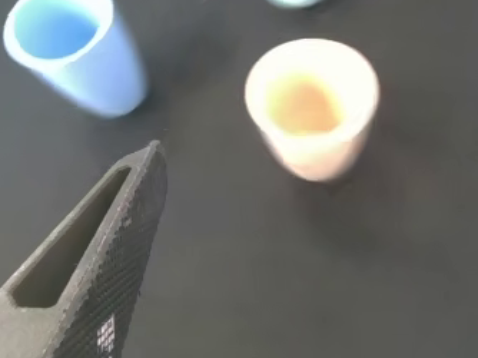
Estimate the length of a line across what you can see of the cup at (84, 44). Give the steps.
True size ≈ 7.9 cm
Edges: (53, 87), (114, 3)
Apparent size = sqrt((114 - 53)^2 + (87 - 3)^2) = 104 px
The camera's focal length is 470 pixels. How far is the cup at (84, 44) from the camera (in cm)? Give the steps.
Depth = focal length * true size / apparent size = 470 * 7.9 / 104 = 35.7 cm
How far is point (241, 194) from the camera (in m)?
0.393
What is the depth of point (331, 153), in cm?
31.7
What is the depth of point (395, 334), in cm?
34.7
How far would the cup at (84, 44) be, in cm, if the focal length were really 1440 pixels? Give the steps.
Depth = focal length * true size / apparent size = 1440 * 7.9 / 104 = 109.4 cm
